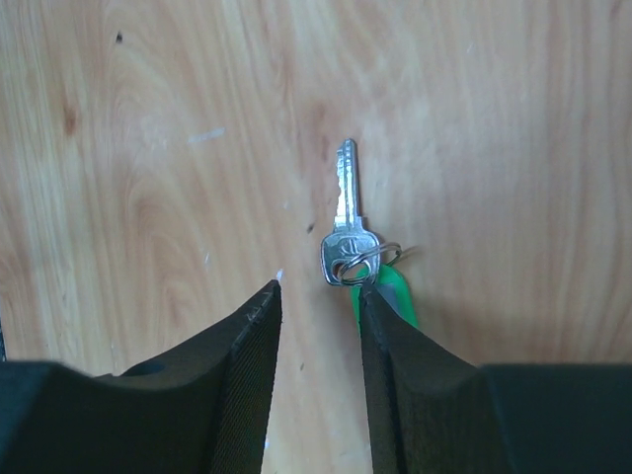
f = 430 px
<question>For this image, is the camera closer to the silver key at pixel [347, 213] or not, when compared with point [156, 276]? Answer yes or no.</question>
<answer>yes</answer>
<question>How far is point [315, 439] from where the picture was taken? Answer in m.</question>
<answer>I'd say 0.168 metres.</answer>
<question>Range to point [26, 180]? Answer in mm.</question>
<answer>Roughly 269 millimetres.</answer>
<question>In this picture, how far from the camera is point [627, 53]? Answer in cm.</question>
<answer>Approximately 10.9 centimetres.</answer>
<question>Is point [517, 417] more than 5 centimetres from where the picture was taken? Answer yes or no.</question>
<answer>no</answer>
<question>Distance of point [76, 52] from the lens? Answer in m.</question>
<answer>Looks like 0.236 metres.</answer>
